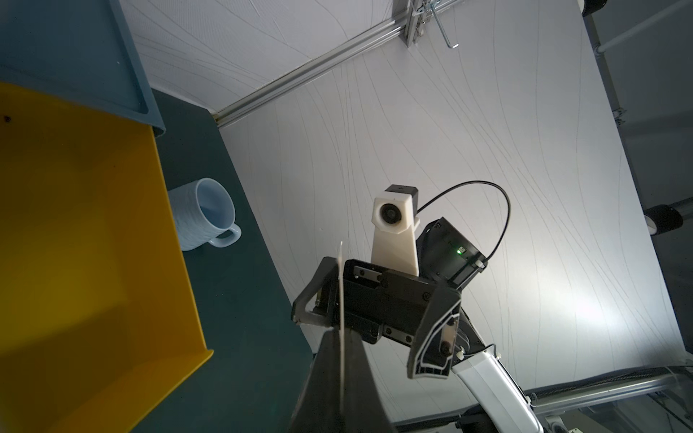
Could you estimate how far the point at <565, 198> is from the camera, in cm? Digits only.
61.6

What's the range from the camera to the point at <342, 406>, in cm? Digits only.
6.1

Which is the closer of the two, the point at <493, 407> or the point at <215, 277>?
point at <493, 407>

For this image, determine the depth of the pale blue ribbed mug at <202, 215>. (in cm) Digits only.
37.1

Estimate depth: the point at <488, 267>. (in cm) Digits only.
65.6

The point at <458, 253> is less than 40 centimetres from camera, true?
yep

Given 35 centimetres, is the point at <436, 184> nearer the camera than that?
nope

Can you measure the point at <565, 198> to the pale blue ribbed mug at <202, 215>, in cm? Digits only.
82.1

